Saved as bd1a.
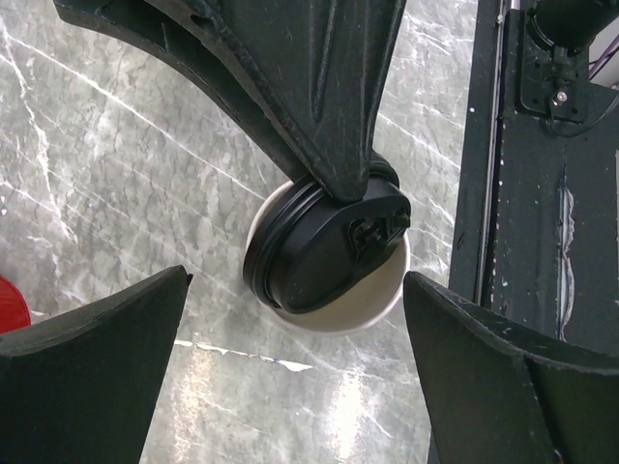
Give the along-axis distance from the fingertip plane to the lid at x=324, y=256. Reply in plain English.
1.4 centimeters in the pointing direction.
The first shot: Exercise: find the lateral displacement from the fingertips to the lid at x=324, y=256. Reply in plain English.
Looks like 1.3 centimeters right.
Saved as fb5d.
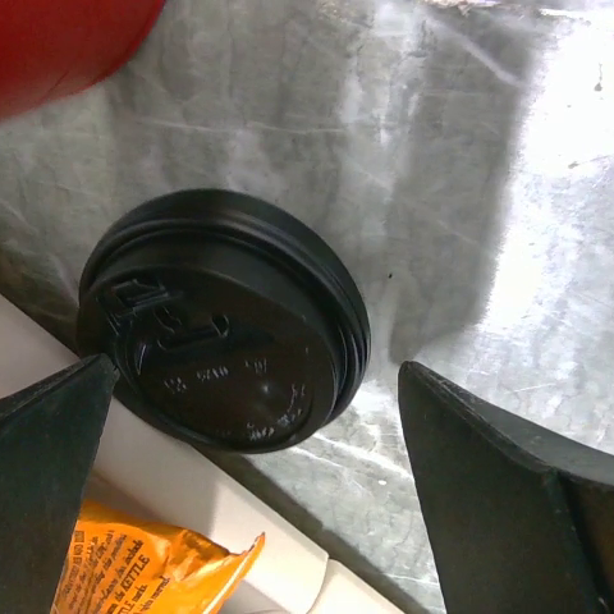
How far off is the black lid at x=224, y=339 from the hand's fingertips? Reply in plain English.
Close to 2.0 centimeters.
